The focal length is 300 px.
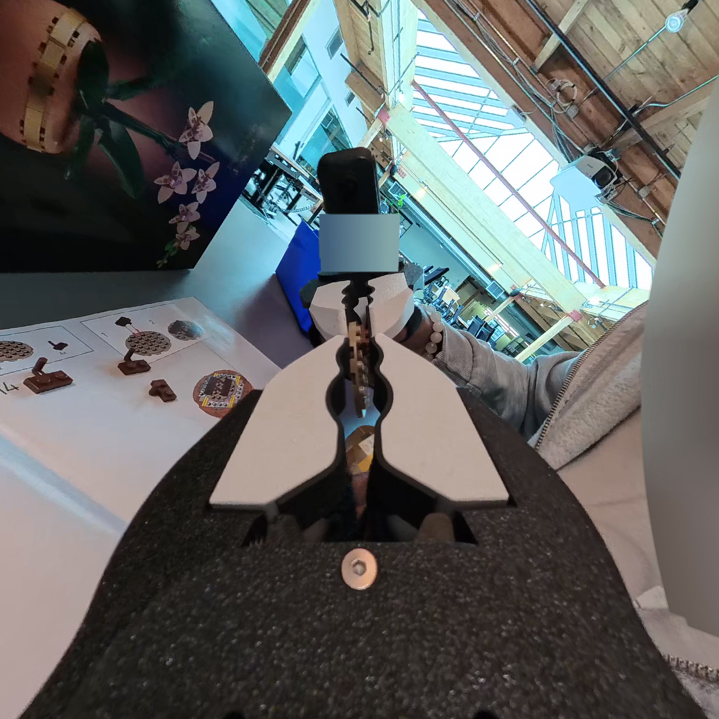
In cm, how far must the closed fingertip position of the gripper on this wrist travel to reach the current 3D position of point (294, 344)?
25.5

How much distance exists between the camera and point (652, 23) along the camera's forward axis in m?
2.43

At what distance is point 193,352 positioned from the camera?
0.802 ft

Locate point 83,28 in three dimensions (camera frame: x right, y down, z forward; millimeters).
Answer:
(-121, -145, 132)

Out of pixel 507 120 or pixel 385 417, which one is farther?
pixel 507 120

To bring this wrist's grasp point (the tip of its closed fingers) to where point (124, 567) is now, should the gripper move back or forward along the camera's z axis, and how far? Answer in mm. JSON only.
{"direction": "back", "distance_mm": 90}

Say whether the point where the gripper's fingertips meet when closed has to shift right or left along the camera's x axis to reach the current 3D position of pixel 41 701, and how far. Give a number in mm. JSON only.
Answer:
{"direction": "left", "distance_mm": 43}

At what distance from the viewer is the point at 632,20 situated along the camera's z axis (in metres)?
2.51

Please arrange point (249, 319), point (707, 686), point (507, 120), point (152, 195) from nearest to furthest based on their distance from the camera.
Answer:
point (707, 686) → point (152, 195) → point (249, 319) → point (507, 120)

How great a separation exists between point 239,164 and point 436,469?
31.2 centimetres

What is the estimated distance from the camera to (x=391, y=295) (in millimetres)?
175

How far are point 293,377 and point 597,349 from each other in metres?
0.32

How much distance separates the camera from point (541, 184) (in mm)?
4968

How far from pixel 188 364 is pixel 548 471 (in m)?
0.24

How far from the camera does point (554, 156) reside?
360.6 centimetres

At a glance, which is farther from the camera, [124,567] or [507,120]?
[507,120]

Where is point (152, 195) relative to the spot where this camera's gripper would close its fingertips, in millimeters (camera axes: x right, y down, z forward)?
(-153, -112, 78)

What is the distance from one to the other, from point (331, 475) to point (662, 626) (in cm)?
22.1

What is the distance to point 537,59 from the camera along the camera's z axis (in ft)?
10.25

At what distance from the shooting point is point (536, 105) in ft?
11.19

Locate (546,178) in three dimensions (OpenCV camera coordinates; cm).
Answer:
(301.9, -291.0, 485.9)

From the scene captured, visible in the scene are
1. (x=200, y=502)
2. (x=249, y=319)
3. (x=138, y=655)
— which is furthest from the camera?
(x=249, y=319)

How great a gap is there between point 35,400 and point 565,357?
18.51 inches

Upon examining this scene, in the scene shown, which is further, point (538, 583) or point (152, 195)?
point (152, 195)

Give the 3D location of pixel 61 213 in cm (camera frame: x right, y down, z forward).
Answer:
(-17.9, -8.8, 18.1)

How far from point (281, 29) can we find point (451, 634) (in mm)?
5233

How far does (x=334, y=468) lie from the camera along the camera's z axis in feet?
0.23
